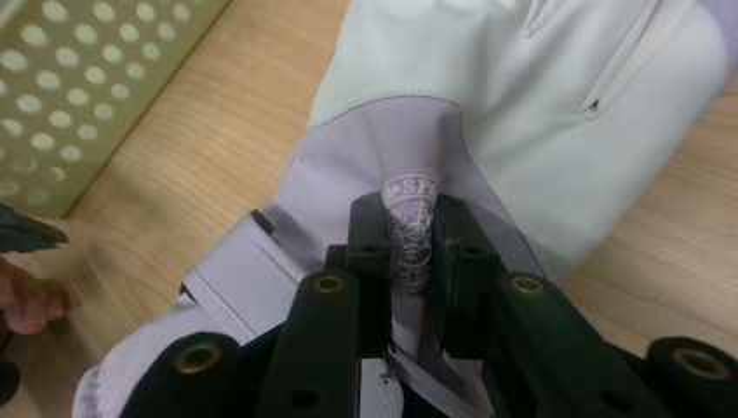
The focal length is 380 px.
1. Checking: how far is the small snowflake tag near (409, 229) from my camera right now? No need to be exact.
0.09 m
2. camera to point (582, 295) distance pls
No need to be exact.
0.15 m
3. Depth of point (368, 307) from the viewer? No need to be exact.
0.08 m
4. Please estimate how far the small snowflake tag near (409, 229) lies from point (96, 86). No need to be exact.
0.21 m
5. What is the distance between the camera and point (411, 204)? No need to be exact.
0.09 m
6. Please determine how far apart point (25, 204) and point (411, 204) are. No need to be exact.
0.23 m
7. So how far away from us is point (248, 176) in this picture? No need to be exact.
0.20 m
